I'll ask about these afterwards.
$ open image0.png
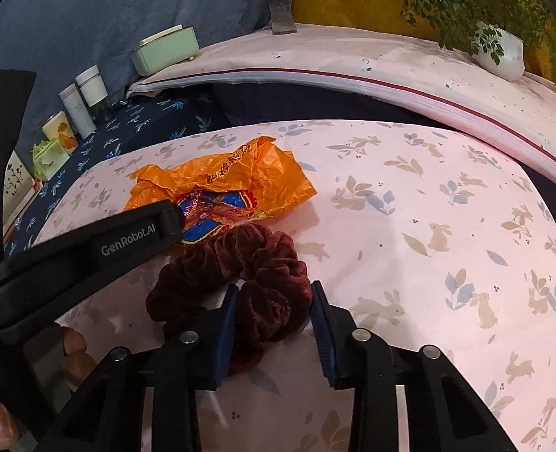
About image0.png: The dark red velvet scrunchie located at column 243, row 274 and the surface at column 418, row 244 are 11 cm apart.
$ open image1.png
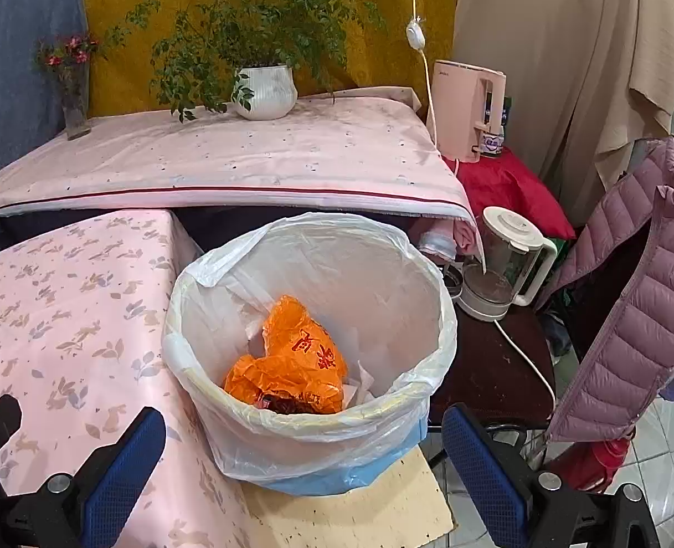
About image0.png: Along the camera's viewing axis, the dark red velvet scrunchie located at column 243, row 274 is 12 cm out.
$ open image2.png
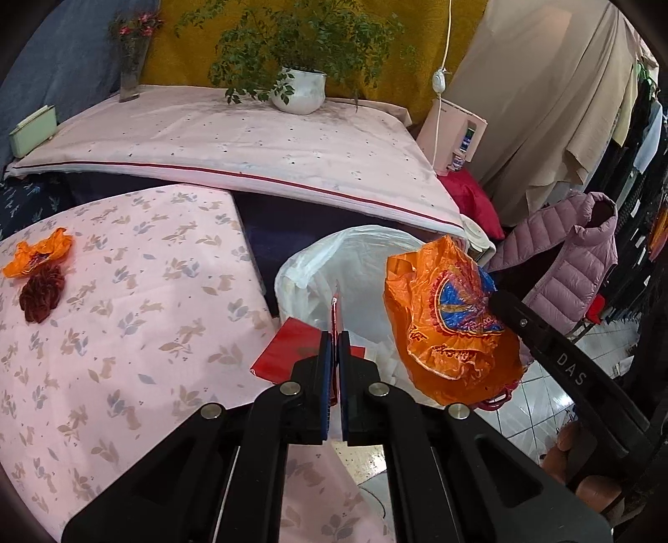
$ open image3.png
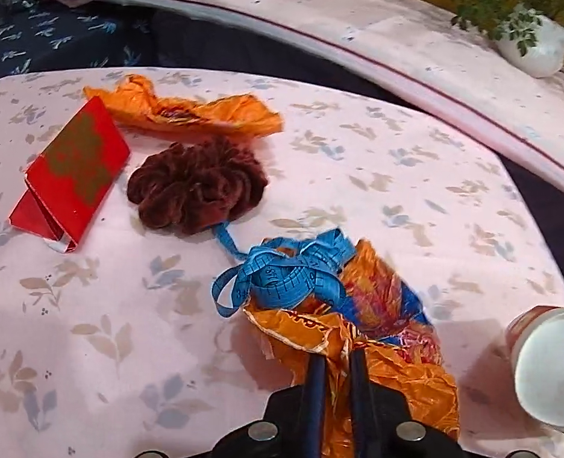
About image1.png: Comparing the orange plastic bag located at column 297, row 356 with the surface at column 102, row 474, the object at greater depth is the orange plastic bag located at column 297, row 356.
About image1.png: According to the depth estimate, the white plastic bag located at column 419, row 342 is 34 cm from the camera.
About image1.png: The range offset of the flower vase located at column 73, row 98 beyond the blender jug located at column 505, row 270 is 17 cm.
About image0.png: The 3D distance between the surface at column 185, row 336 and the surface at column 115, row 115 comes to 83 cm.
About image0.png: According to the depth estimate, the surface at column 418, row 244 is 13 cm from the camera.
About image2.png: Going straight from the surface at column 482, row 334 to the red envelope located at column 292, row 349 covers 13 cm.
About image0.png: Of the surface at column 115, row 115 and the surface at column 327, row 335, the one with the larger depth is the surface at column 115, row 115.
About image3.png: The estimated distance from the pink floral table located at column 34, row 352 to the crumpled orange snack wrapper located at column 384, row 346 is 17 cm.
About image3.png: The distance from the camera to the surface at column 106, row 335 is 17 cm.
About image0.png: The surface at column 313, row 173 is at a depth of 19 cm.
